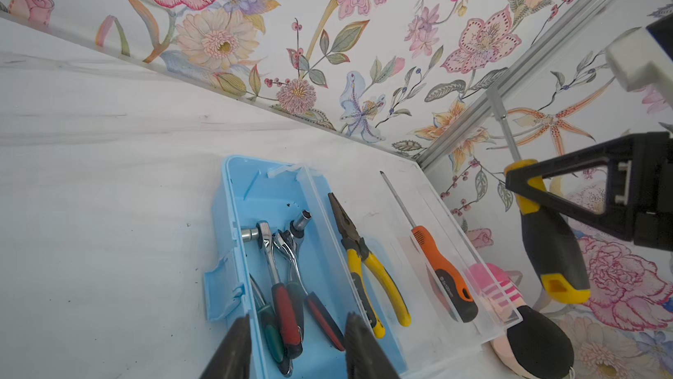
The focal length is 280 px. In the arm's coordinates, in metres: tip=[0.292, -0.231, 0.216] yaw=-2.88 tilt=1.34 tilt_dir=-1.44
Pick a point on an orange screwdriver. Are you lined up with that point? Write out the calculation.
Orange screwdriver: pixel (442, 272)
Going straight down, the gripper lands: below the picture
Offset right in the picture ~ 0.217 m
Offset up in the picture ~ 0.117 m
Picture right, in the arm's axes = (cos(yaw), sin(yaw)) = (cos(-2.88), sin(-2.88)) = (-0.966, -0.259)
Picture up, in the arm's axes = (-sin(yaw), cos(yaw)) = (0.259, -0.966)
Move = offset right * picture right + offset up * picture up = 0.217 * (-0.966, -0.259) + 0.117 * (0.259, -0.966) = (-0.179, -0.169) m
Target = tip + move = (0.292, -0.231) + (-0.179, -0.169) = (0.113, -0.400) m
Length of the move = sqrt((-0.179)**2 + (-0.169)**2) = 0.246 m
Lined up (within 0.02 m)? 0.246 >= 0.02, so no
